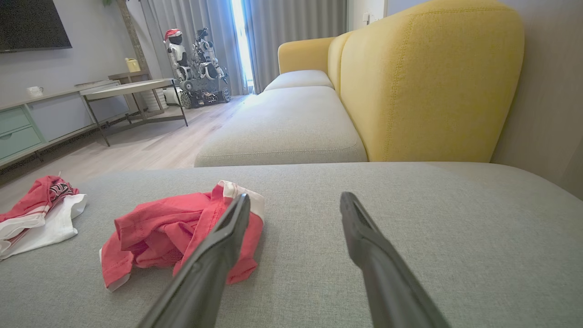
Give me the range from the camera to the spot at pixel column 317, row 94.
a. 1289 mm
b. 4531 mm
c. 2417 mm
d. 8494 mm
a
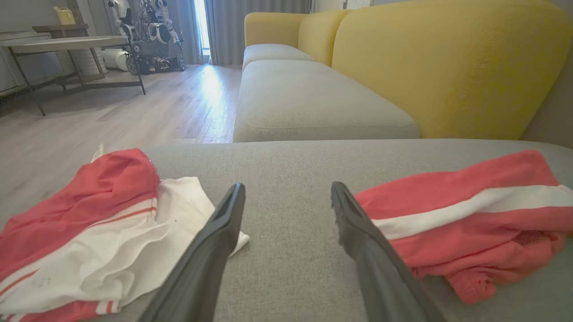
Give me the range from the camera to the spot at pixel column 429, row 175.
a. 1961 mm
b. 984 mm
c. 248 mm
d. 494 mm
c
